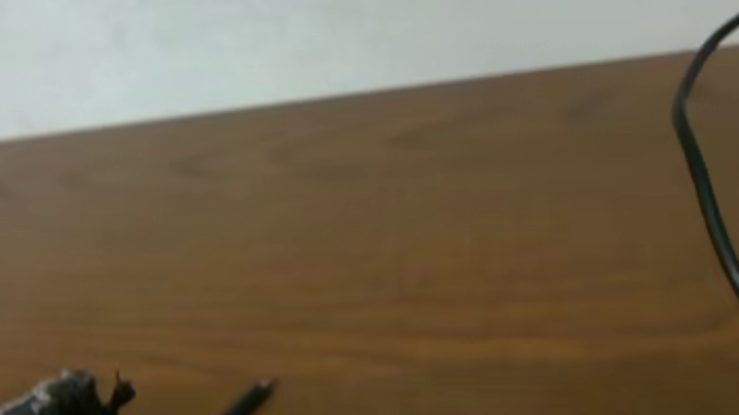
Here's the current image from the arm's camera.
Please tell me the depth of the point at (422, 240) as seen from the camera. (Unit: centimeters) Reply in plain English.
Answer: Around 42 centimetres.
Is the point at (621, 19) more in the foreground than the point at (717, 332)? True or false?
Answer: False
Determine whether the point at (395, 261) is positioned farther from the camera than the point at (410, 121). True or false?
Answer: False
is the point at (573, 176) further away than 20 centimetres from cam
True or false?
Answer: True
